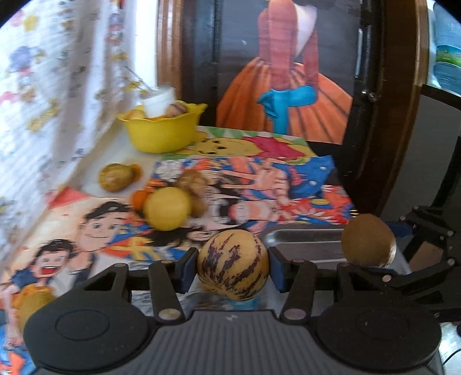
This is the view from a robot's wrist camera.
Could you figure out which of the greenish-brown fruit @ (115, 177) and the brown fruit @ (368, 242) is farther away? greenish-brown fruit
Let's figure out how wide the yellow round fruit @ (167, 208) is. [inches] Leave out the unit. 2.4
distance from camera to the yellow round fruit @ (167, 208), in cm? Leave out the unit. 25.4
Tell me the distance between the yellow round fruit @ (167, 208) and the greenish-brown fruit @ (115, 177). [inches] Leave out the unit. 5.6
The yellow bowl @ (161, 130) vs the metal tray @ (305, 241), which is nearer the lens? metal tray
